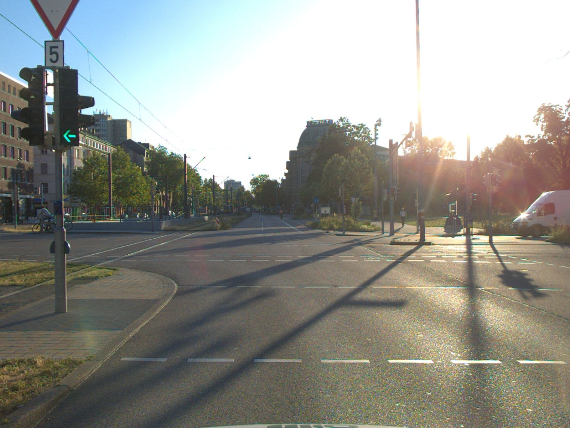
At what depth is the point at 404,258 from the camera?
18.8 m

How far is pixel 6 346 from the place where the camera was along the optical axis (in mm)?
6541

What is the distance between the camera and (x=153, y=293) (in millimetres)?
10819

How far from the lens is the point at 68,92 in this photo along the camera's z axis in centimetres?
840

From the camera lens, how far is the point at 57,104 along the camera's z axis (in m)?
8.53

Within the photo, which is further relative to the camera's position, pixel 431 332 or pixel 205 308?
pixel 205 308

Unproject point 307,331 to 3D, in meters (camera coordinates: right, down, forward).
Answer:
(0.30, 1.44, 7.43)

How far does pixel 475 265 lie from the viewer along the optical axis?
16883 mm

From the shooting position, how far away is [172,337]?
23.5ft

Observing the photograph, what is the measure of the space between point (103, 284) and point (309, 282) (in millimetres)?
4373

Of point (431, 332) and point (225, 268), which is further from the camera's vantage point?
point (225, 268)

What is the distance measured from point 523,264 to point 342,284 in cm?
775

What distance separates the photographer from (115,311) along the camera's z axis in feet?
28.7

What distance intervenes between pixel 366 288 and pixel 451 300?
192cm

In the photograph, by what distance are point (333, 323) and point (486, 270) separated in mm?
8835

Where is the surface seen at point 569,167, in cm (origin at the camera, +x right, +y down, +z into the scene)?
(3828, -598, 7741)

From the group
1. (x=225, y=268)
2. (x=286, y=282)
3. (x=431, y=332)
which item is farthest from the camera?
(x=225, y=268)

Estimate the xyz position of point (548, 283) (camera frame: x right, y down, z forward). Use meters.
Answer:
(5.94, 1.48, 13.01)

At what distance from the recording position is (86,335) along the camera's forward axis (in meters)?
7.04

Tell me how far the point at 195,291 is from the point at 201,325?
133 inches

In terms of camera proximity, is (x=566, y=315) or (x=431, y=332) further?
(x=566, y=315)

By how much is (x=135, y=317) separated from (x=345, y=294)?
4154 mm

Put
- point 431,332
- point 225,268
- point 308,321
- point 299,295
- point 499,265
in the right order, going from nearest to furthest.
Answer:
point 431,332
point 308,321
point 299,295
point 225,268
point 499,265
